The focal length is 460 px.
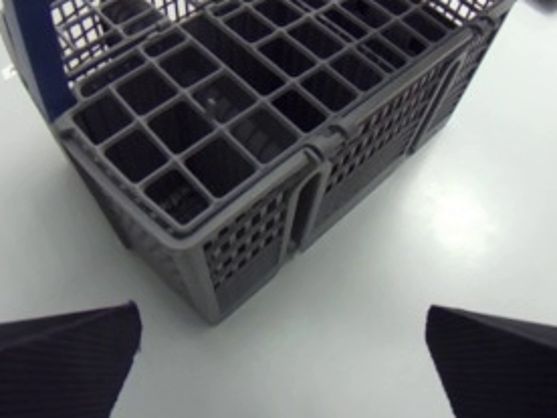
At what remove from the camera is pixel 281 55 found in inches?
6.51

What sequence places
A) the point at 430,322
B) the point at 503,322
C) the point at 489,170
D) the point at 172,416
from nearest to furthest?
the point at 503,322 < the point at 430,322 < the point at 172,416 < the point at 489,170

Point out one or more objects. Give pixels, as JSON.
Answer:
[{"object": "basket", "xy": [265, 97]}]

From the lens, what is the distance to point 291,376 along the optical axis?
219 mm

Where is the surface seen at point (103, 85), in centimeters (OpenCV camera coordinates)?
(-6.1, -4.3, 14.7)

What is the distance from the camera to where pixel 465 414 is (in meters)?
0.08

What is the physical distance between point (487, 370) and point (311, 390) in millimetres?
154

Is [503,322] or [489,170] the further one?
[489,170]

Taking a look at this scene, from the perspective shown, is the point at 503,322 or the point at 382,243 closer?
the point at 503,322

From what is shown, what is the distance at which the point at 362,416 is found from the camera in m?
0.21

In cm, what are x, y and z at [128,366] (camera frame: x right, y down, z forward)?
(-3.6, 3.8, 10.1)

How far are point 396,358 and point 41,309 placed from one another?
19.3 centimetres

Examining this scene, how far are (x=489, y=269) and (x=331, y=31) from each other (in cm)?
16.9

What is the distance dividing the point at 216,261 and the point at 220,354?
0.08m

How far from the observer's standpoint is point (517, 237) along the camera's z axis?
0.26 metres

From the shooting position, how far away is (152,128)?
13.9 cm

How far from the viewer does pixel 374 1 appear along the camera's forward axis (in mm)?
184

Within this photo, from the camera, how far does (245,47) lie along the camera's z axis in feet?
0.51
